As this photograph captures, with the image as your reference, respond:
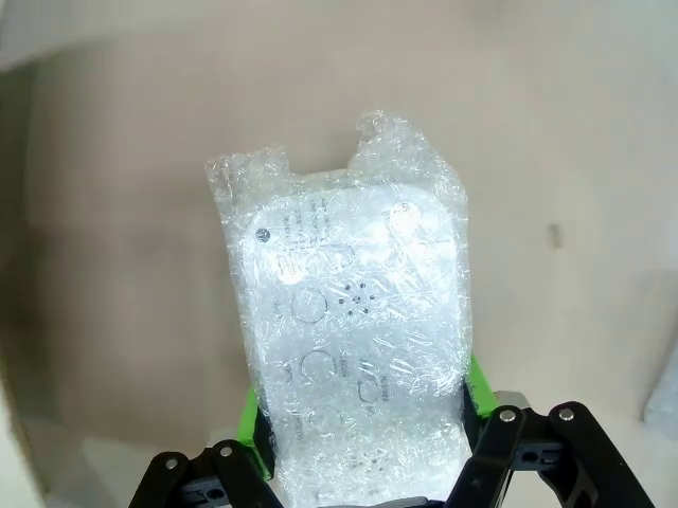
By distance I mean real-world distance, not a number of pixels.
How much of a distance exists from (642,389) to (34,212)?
1.583ft

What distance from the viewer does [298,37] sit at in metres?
0.20

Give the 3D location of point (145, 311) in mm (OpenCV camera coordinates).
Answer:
(-117, 33, 212)

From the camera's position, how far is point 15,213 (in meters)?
0.20

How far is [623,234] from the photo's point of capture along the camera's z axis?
8.52 inches

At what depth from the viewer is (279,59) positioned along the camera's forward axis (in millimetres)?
197

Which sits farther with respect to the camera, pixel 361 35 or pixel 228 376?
pixel 228 376

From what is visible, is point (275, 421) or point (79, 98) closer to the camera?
point (275, 421)

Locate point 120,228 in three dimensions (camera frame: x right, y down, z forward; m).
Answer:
(-0.131, -0.018, 0.206)

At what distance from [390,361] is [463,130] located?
14.8cm

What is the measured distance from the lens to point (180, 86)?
0.20 metres

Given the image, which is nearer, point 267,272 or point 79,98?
point 267,272

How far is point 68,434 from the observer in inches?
8.69

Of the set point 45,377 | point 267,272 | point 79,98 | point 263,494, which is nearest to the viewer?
point 263,494

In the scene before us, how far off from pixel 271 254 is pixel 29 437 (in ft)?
1.00

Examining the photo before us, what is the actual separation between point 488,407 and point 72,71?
294 mm

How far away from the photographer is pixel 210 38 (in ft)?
0.63

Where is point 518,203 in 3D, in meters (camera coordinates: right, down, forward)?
(0.109, -0.032, 0.211)

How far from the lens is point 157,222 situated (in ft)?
0.68

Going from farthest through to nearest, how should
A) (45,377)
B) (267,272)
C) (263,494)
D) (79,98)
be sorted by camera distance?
(45,377), (79,98), (267,272), (263,494)

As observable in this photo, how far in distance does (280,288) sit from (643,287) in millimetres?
270

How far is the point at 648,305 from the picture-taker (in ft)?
0.73

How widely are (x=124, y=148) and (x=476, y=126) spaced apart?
210mm
